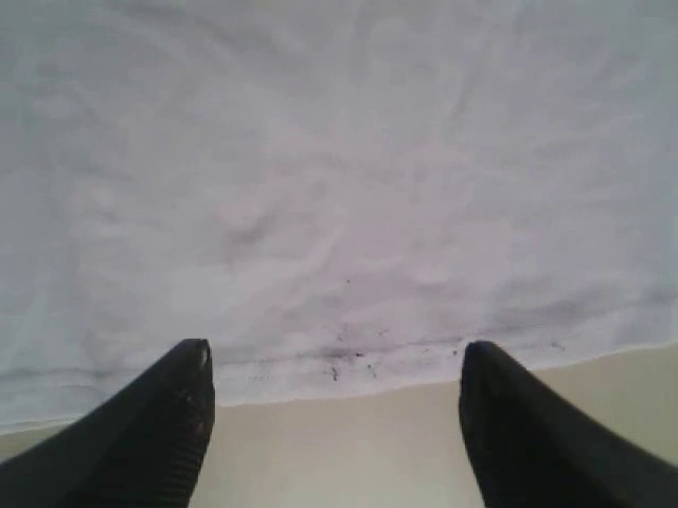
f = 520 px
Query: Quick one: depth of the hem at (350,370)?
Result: About 219 mm from the camera.
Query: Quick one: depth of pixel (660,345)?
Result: About 225 mm from the camera.
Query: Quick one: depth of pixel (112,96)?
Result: About 187 mm from the camera.
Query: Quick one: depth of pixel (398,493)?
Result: About 236 mm from the camera.
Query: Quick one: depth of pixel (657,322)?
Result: About 222 mm from the camera.
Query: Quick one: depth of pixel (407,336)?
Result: About 217 mm from the camera.
